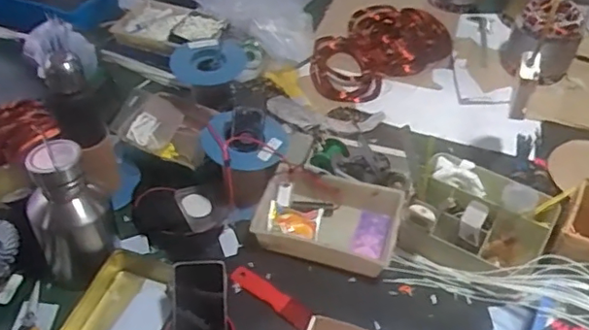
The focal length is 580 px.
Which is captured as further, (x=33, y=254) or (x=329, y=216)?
(x=329, y=216)

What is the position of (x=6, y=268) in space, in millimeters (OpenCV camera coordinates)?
(-480, 173, 975)

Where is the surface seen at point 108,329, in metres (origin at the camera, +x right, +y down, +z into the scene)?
(-0.300, 0.265, 0.942)

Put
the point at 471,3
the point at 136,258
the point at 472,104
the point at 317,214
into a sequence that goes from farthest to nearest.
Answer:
the point at 471,3
the point at 472,104
the point at 317,214
the point at 136,258

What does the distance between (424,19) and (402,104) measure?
31.9cm

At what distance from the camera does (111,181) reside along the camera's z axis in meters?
1.182

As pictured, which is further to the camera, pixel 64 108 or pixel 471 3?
pixel 471 3

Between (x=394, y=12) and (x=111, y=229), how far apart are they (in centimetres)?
94.9

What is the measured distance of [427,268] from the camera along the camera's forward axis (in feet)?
3.366

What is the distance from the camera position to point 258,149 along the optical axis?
1038 mm

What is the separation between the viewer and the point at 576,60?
144.6 cm

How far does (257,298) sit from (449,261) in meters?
0.339

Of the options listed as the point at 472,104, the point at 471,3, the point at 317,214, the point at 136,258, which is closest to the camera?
the point at 136,258

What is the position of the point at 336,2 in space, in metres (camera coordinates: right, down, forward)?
(0.117, -0.449, 1.614)

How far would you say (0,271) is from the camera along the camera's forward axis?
967mm

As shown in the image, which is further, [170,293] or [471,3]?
[471,3]

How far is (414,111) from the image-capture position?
4.388 feet

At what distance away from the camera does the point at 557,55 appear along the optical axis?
1.369 m

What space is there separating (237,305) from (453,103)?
701 millimetres

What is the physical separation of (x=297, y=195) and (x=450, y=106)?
468 millimetres

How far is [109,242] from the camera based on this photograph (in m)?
1.012

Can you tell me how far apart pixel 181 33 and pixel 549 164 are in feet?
2.884

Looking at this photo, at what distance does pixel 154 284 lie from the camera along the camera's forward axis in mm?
987
